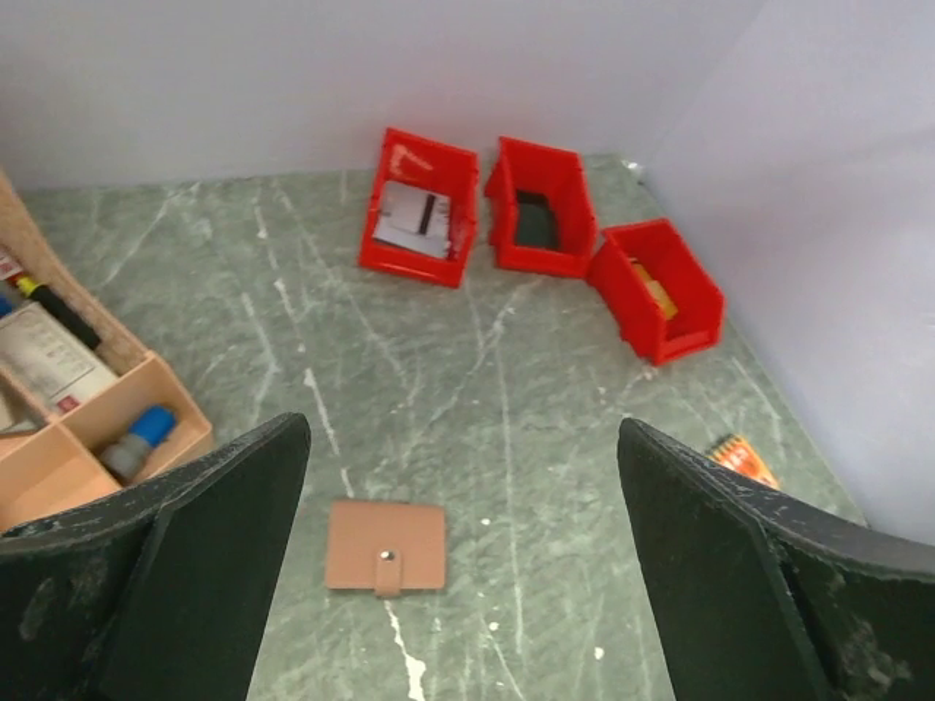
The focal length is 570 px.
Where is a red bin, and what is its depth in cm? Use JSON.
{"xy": [650, 244], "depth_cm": 79.1}
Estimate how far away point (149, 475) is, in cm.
47.6
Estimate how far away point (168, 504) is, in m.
0.085
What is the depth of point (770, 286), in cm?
81.4
